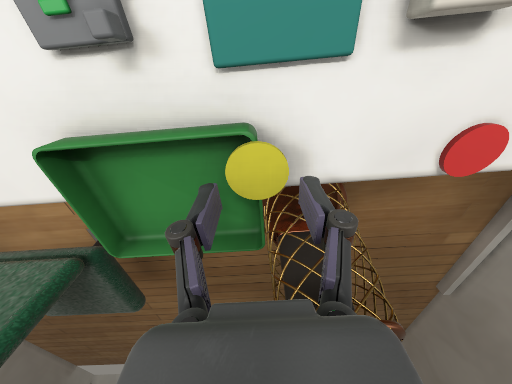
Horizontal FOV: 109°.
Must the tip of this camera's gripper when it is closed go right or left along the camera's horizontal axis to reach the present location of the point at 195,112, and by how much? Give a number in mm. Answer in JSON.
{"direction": "left", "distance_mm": 49}

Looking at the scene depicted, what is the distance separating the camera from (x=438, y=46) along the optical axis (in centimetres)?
11.9

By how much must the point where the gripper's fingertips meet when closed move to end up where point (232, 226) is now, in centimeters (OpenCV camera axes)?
(-2.8, 3.1, 6.6)

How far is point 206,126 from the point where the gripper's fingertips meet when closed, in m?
0.069

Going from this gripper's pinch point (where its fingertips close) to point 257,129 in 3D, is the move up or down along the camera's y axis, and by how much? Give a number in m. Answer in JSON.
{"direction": "up", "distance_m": 0.057}

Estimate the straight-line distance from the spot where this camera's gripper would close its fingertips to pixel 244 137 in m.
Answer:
0.053

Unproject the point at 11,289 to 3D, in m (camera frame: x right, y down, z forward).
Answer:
(-0.857, 0.342, 0.649)

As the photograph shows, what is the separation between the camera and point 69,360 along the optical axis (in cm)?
305.4

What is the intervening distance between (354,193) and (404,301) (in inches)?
68.71

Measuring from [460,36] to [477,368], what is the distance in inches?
112.91

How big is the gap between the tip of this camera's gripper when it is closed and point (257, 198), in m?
0.010

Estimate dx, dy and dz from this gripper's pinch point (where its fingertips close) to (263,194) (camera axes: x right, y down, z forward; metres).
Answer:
(0.003, -0.005, 0.008)

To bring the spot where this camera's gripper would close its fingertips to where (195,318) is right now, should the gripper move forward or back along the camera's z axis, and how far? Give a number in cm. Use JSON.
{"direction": "back", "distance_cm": 7.5}

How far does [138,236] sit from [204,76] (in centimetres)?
18.1

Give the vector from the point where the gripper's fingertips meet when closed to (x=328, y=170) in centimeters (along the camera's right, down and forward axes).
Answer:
(6.3, -2.6, 3.2)

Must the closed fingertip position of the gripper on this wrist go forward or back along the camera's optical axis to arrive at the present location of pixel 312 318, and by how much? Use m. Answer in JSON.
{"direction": "back", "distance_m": 0.085}

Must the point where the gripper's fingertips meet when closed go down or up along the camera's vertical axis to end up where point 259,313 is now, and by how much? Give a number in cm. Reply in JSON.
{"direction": "down", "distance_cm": 2.9}

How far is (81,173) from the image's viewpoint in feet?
0.532

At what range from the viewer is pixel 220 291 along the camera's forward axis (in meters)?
1.905

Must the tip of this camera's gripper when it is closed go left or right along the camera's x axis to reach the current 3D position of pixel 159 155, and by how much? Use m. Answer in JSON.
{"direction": "left", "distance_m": 0.084}
